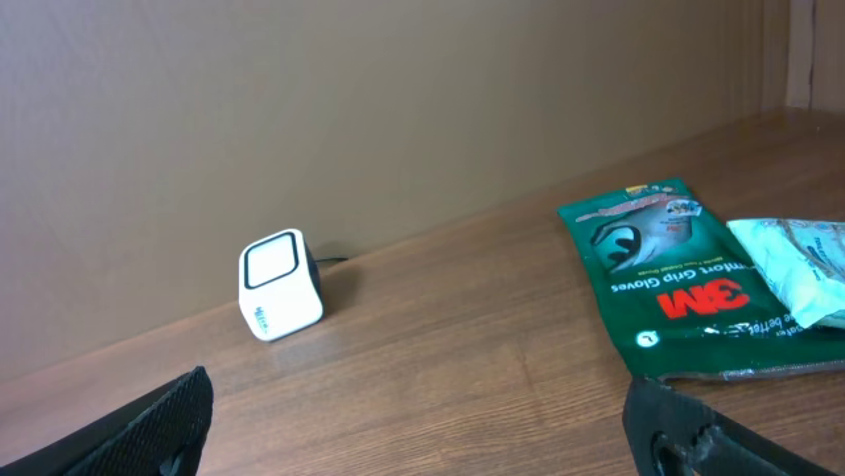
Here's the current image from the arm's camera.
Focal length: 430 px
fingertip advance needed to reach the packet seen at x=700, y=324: 18.2 centimeters
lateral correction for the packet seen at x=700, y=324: right
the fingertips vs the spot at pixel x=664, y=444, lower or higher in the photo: higher
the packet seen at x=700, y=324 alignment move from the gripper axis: right: 20.2 centimeters, down: 11.3 centimeters
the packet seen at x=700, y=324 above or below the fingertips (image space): above
